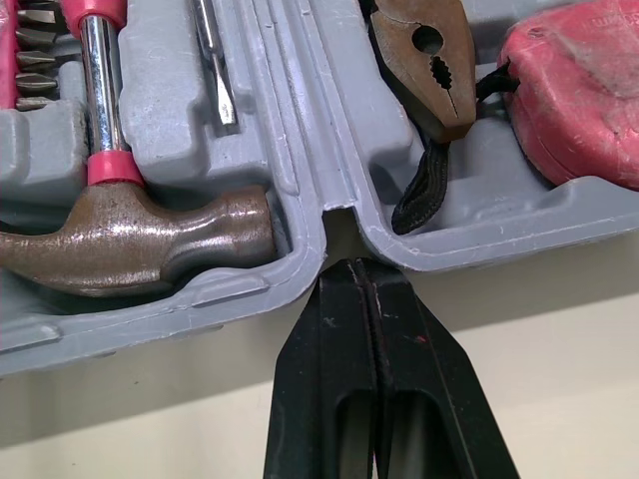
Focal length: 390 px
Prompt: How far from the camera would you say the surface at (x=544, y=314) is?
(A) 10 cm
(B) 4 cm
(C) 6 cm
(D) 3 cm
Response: (A) 10 cm

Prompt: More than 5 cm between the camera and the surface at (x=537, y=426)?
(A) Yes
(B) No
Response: (A) Yes

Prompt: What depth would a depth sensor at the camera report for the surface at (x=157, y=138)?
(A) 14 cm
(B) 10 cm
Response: (B) 10 cm

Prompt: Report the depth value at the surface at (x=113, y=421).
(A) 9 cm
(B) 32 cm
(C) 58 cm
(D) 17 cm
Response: (A) 9 cm

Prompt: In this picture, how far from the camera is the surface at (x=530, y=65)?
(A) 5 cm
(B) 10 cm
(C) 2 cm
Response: (B) 10 cm

